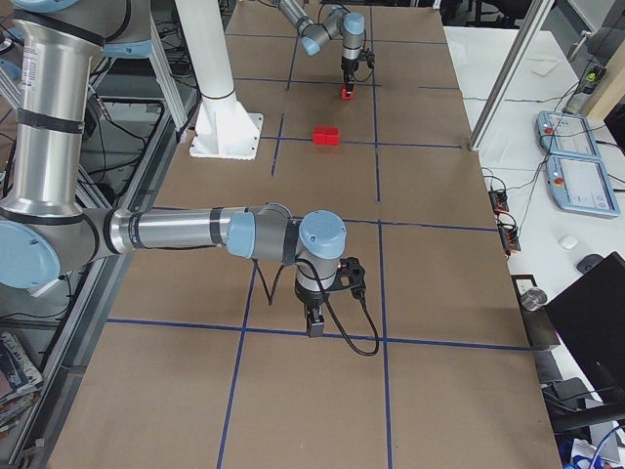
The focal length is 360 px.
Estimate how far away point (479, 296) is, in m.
1.082
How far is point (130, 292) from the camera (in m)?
1.087
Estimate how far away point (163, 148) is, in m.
2.631
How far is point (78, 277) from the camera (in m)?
1.914
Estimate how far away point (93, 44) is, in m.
0.552
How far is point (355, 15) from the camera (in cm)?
136.3
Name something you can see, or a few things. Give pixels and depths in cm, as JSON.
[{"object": "metal cup", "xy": [532, 299], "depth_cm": 108.6}, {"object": "aluminium profile post", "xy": [539, 15], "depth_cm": 101.5}, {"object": "black monitor", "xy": [590, 314], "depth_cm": 85.5}]
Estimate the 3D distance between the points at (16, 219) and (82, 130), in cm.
17.2
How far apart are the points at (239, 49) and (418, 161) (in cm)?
113.6
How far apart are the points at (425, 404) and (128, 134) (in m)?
2.524
